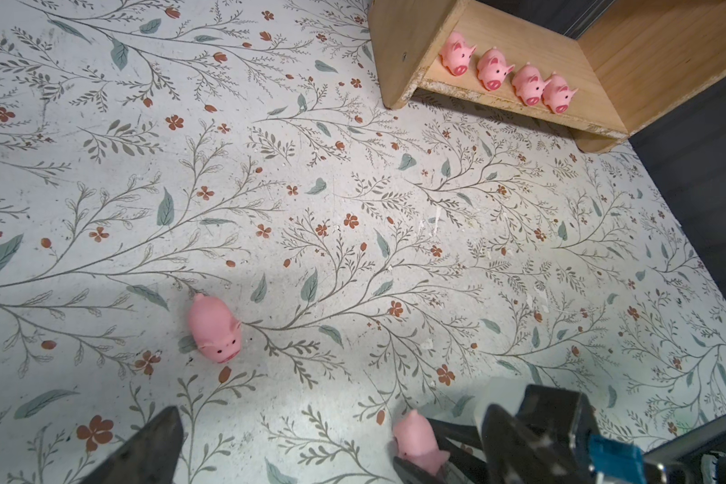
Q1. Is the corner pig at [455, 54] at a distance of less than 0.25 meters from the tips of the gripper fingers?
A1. No.

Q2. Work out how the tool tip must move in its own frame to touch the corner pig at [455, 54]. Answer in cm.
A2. right: 14.8, then up: 11.9, then forward: 34.4

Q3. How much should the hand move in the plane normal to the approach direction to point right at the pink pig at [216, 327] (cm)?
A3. left: 8.1, then down: 5.7

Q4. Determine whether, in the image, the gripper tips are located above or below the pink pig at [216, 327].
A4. Below.

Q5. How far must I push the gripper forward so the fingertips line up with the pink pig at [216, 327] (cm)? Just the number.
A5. 11.1

